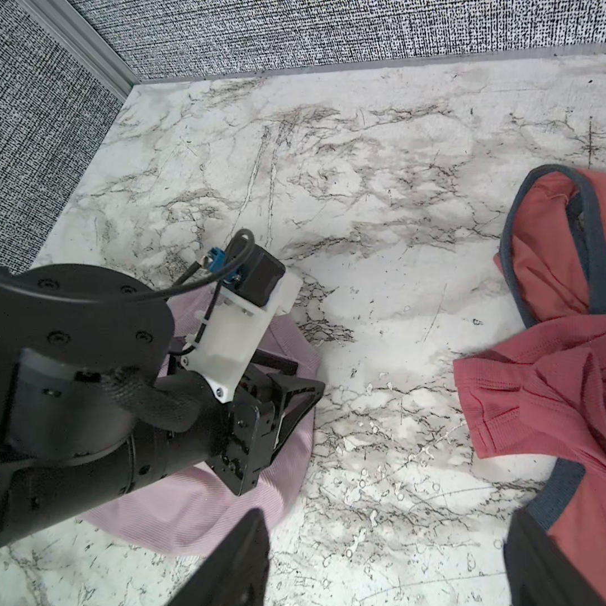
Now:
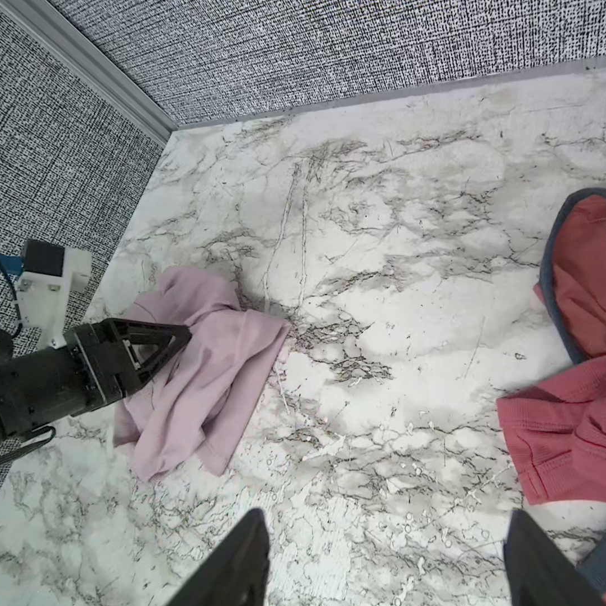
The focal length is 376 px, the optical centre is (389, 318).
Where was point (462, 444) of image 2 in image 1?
[418, 403]
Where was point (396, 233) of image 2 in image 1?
[364, 201]
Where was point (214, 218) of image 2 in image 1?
[176, 177]
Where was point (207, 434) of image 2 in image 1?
hidden
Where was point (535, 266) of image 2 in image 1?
[496, 238]
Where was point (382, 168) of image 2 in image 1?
[354, 136]
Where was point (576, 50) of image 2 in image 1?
[546, 36]
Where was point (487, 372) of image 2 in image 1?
[446, 336]
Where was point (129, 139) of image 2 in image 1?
[85, 89]
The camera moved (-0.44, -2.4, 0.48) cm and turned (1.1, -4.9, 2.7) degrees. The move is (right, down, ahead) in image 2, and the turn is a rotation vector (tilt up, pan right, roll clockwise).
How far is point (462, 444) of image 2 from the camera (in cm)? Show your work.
In image 1: (418, 403)
Lens distortion: small, but non-square pixels can throw off triangulation
Estimated depth ≈ 29.9 cm
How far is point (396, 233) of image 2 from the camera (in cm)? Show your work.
In image 1: (364, 201)
Lens distortion: small, but non-square pixels can throw off triangulation
Estimated depth ≈ 39.6 cm
